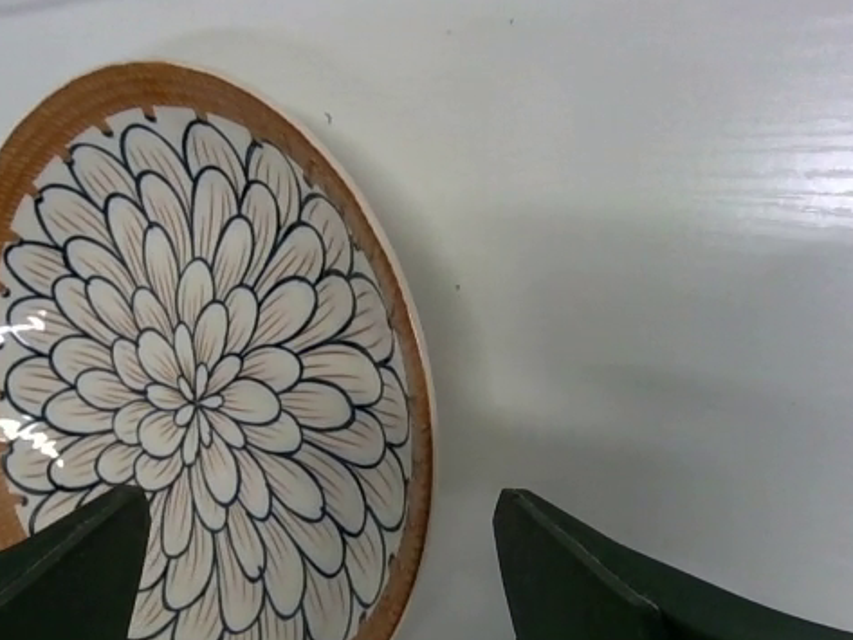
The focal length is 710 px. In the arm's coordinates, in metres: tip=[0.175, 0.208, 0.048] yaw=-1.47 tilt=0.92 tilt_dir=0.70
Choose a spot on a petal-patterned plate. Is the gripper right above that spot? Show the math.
Petal-patterned plate: at (184, 325)
Spot straight below the gripper: (403, 471)
Gap right in the picture ≈ -0.088 m
Gap up in the picture ≈ 0.035 m
Picture right, in the arm's axes = (cos(yaw), sin(yaw)) = (cos(-1.47), sin(-1.47)) = (0.101, -0.995)
Picture up, in the arm's axes = (-sin(yaw), cos(yaw)) = (0.995, 0.101)
Move = gap right * picture right + gap up * picture up = -0.088 * (0.101, -0.995) + 0.035 * (0.995, 0.101) = (0.026, 0.091) m
Goal = tip + move = (0.175, 0.208) + (0.026, 0.091) = (0.201, 0.299) m
Distance to move = sqrt(0.026^2 + 0.091^2) = 0.095 m
Lined up (within 0.02 m)? 0.095 >= 0.02, so no
